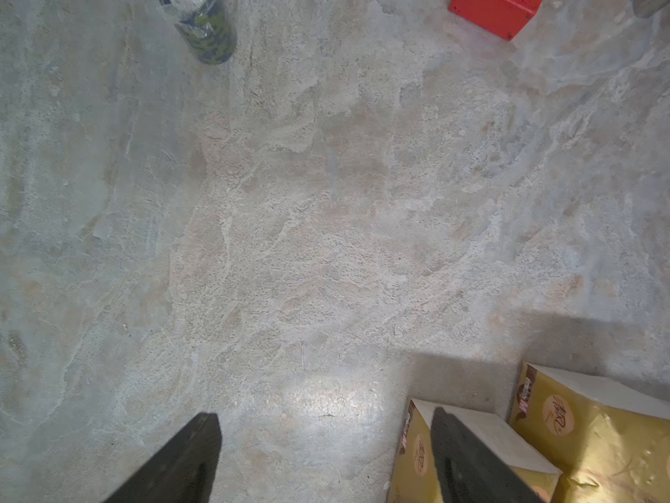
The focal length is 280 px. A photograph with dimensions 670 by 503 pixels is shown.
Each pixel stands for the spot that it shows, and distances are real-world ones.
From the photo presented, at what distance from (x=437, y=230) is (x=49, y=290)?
0.331 m

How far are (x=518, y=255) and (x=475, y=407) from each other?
13.0 cm

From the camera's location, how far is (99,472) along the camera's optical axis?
234 millimetres

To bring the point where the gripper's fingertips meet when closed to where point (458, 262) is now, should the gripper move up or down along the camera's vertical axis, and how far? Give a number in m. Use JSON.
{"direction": "up", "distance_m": 0.045}

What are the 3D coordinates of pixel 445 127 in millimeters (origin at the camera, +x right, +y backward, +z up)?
(91, -238, 95)

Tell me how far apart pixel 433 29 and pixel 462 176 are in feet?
0.368

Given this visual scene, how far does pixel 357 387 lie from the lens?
0.793ft

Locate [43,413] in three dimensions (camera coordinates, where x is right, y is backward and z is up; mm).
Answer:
(-252, -231, -131)

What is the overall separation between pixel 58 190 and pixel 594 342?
1.549 ft

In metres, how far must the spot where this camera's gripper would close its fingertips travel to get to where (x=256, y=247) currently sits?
0.166

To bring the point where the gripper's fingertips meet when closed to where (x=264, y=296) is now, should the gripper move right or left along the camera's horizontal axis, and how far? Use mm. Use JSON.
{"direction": "left", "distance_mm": 58}

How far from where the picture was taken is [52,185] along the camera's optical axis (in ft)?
0.744

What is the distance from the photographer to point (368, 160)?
237mm

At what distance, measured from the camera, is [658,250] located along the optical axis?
0.247m

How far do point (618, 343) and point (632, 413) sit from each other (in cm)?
9.4

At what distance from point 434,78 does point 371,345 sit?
0.702 feet

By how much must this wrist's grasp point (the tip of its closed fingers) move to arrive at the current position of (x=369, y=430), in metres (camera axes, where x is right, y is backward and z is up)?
(0.033, -0.150, -0.095)

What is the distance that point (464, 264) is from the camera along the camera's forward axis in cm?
24.2

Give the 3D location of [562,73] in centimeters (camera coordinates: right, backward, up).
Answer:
(18.6, -23.9, 13.5)

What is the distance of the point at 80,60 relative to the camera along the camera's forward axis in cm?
22.5

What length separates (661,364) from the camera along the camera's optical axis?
0.251 meters

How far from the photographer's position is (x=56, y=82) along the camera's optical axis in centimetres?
22.5
